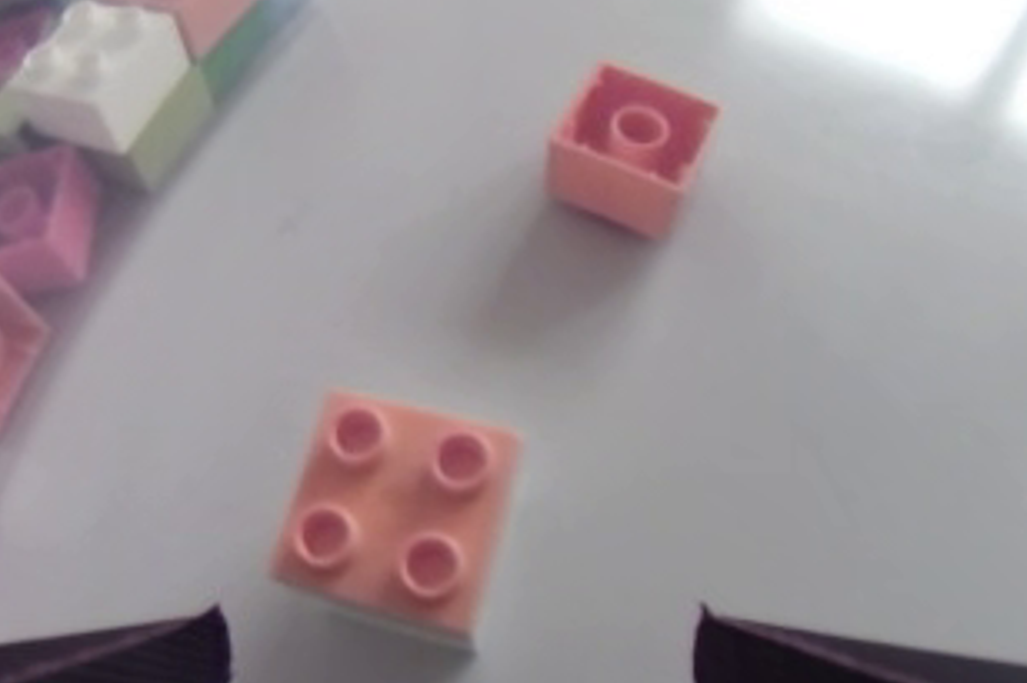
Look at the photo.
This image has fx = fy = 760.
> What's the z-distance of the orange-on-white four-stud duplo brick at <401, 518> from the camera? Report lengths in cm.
approx. 11.0 cm
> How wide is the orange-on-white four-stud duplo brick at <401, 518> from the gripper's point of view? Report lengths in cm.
approx. 3.1 cm
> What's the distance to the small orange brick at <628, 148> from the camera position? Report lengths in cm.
approx. 15.6 cm
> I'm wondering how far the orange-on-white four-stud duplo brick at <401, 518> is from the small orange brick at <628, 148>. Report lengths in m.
approx. 0.100 m
